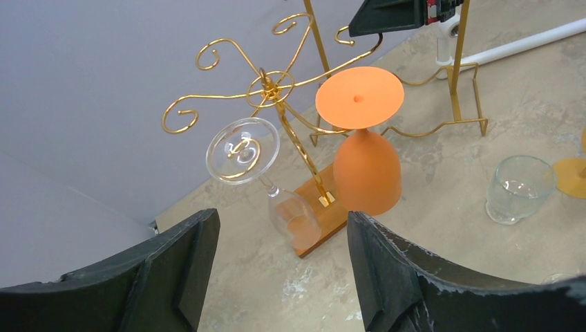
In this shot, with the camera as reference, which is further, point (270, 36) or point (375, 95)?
point (270, 36)

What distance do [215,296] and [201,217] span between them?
1.682 ft

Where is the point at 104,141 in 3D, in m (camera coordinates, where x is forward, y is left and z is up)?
(0.556, 0.361, 0.049)

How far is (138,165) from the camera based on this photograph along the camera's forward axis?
2.047ft

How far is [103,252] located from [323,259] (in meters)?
0.40

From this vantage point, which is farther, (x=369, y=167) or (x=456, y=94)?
(x=456, y=94)

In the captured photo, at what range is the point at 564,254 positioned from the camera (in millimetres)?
434

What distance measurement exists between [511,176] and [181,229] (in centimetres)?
49.5

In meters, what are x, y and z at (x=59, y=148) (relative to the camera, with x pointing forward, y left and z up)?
(0.523, 0.421, 0.034)

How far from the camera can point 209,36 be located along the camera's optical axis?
0.53 metres

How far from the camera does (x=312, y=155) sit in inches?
26.47

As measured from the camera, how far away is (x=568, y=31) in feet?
1.98

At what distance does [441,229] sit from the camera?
0.51 m

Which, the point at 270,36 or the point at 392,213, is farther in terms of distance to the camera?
the point at 270,36

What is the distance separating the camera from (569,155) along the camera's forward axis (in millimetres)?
499

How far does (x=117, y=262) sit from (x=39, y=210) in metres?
0.53

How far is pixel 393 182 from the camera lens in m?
0.34
